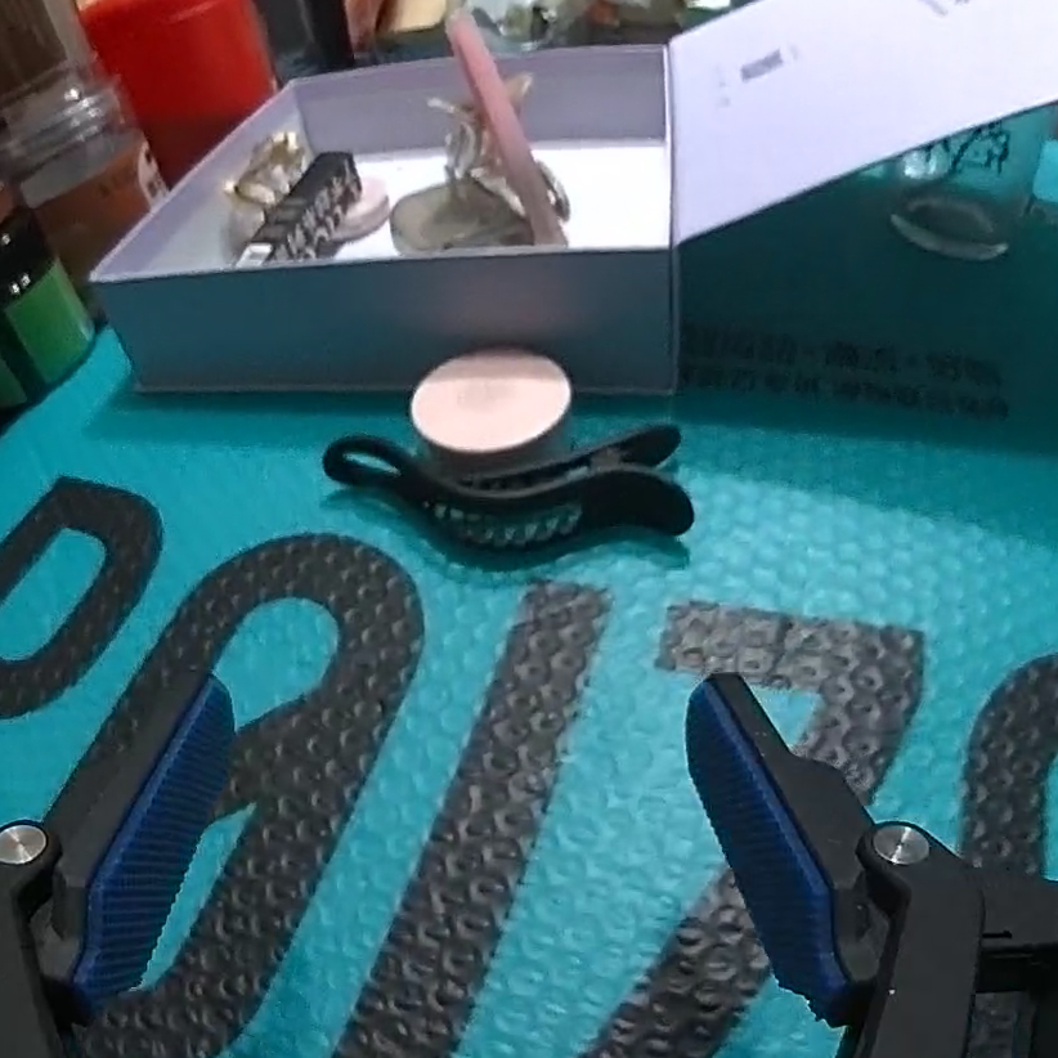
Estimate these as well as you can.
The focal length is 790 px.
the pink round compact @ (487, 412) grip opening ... 5 centimetres
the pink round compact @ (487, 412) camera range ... 24 centimetres
